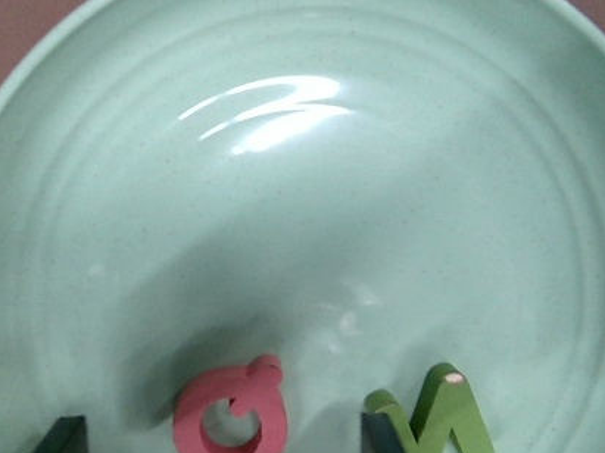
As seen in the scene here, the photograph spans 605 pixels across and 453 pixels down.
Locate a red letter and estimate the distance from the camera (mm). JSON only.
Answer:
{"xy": [230, 421], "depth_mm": 164}

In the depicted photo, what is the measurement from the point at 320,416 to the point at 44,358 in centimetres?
8.1

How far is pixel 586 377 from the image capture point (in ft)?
0.560

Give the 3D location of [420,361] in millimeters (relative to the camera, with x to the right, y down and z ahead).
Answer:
(34, 40, 170)

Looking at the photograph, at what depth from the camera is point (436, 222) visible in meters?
0.165

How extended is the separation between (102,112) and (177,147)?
0.85 inches

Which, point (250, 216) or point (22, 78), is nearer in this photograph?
point (22, 78)

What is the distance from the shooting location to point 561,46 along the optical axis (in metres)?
0.145

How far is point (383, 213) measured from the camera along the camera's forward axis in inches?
6.43

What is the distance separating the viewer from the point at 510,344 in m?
0.172

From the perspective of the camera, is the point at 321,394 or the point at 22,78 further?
the point at 321,394

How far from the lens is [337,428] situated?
17.0 centimetres

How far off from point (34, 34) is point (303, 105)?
7.7cm

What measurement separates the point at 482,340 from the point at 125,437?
0.108 meters

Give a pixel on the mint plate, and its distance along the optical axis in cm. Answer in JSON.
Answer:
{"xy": [80, 163], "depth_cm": 14.9}

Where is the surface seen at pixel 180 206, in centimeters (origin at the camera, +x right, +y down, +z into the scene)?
(-3.4, -0.6, 15.7)

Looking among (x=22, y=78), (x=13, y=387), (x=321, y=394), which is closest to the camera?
(x=22, y=78)

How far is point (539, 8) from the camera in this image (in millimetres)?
140

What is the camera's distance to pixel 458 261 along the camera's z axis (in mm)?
167
